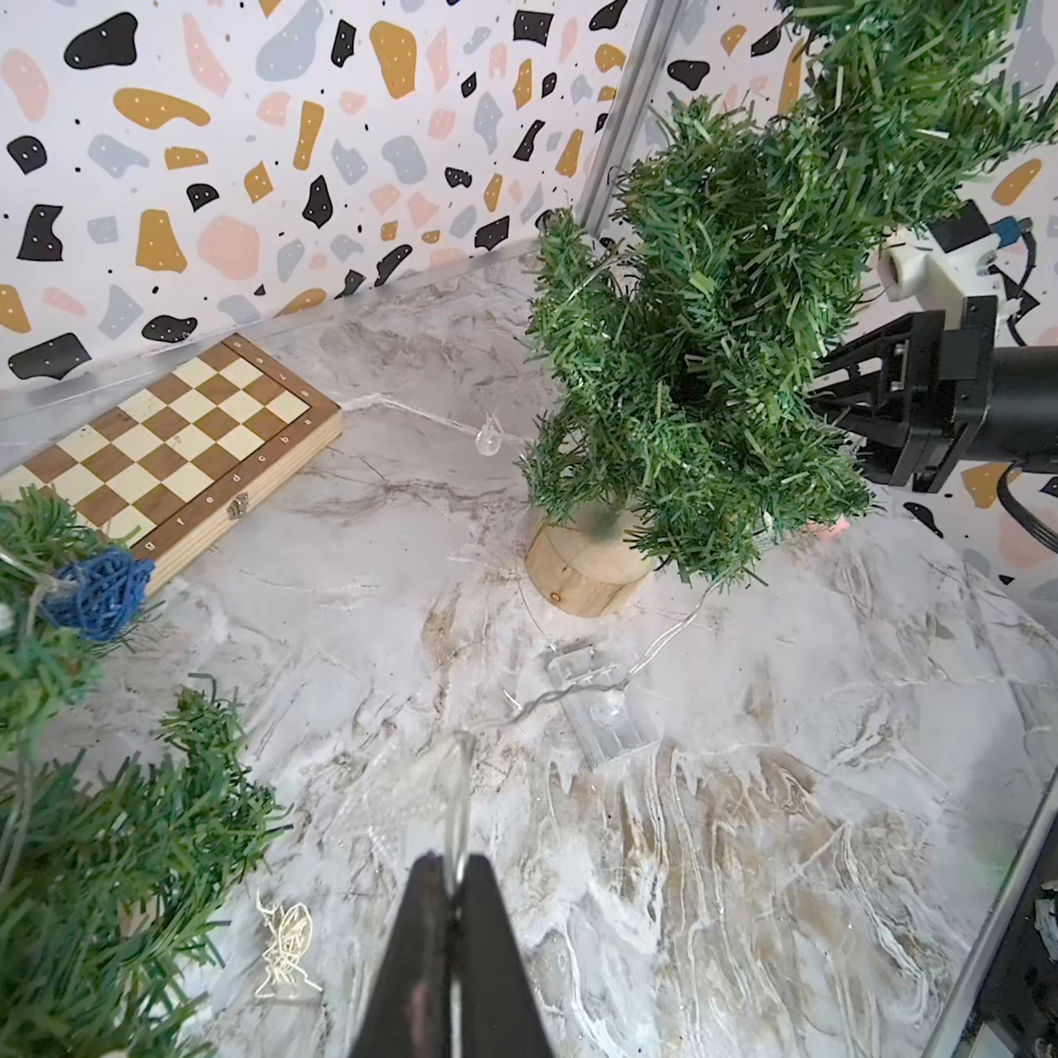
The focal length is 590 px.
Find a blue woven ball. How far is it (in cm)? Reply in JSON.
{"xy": [100, 597], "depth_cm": 19.1}
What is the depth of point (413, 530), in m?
0.48
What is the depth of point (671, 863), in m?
0.39
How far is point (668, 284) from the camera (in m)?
0.27
